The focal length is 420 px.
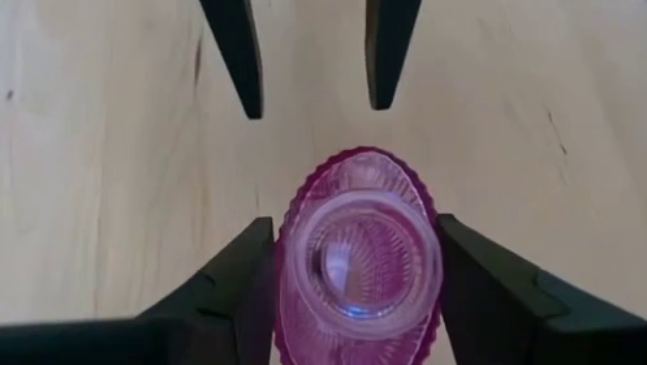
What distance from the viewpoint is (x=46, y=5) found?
0.201 meters

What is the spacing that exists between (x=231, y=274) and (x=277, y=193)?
4.06 inches

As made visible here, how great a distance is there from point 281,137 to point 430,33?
0.091m

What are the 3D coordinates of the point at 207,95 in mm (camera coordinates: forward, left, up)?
(190, 53, 39)

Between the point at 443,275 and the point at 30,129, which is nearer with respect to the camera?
the point at 443,275

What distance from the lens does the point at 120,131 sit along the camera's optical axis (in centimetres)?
18.2

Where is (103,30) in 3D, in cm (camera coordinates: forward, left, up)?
(19.8, 10.7, 7.3)

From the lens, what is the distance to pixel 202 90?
0.190 metres

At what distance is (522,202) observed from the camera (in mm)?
181

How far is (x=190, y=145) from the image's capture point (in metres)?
0.181

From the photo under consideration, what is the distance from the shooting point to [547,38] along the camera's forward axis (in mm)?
210

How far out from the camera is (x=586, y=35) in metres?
0.212

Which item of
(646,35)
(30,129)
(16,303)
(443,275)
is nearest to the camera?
(443,275)

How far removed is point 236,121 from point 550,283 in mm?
144

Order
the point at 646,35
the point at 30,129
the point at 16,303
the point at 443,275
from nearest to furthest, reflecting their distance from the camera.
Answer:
1. the point at 443,275
2. the point at 16,303
3. the point at 30,129
4. the point at 646,35

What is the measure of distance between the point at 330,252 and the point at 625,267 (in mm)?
143

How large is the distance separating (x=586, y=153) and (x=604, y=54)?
57mm

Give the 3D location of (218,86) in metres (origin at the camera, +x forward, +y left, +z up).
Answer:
(0.191, 0.049, 0.044)

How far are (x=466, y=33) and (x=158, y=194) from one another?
0.536 feet

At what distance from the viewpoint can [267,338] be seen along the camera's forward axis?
0.289ft

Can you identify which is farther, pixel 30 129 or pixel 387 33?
pixel 30 129

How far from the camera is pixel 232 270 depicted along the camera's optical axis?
0.246ft
